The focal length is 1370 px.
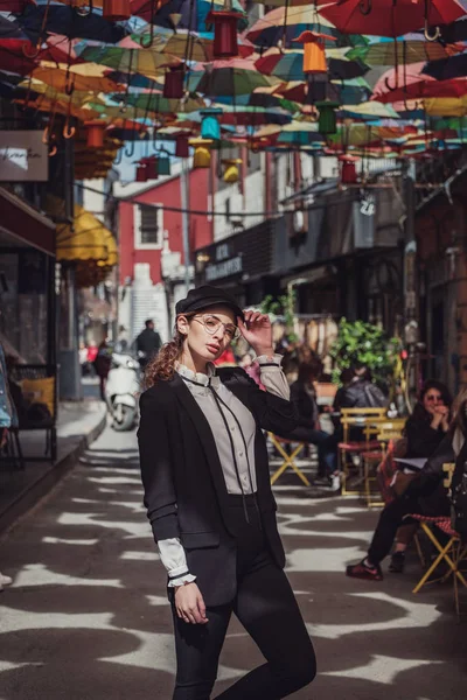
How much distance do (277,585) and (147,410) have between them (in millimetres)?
723

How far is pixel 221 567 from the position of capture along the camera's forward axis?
444 centimetres

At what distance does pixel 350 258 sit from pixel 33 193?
10627 millimetres

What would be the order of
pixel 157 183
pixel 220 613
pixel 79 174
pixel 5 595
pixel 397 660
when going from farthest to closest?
pixel 157 183 → pixel 79 174 → pixel 5 595 → pixel 397 660 → pixel 220 613

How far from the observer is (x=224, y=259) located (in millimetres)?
45219

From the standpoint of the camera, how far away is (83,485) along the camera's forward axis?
16.1 metres

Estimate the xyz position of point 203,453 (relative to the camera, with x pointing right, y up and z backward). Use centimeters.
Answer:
(-10, -34, -455)

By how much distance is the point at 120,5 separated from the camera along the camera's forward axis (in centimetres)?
817

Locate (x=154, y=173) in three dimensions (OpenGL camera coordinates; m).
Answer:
(-0.97, 2.19, -16.94)

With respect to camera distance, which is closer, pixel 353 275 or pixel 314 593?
pixel 314 593

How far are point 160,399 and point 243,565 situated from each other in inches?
24.2

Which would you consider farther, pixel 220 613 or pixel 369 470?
pixel 369 470

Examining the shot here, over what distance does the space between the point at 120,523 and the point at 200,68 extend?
4.20m

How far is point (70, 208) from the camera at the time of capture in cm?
2384

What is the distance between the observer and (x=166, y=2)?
9461 millimetres

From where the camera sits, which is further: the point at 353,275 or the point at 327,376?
the point at 353,275

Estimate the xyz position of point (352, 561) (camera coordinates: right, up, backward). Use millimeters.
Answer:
(898, -1605, -10375)

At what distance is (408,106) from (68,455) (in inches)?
279

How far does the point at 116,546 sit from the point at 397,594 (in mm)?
2946

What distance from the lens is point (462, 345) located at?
23484 mm

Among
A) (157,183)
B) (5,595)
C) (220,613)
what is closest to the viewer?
(220,613)

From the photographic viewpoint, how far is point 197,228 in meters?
61.3

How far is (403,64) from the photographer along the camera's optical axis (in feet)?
36.8
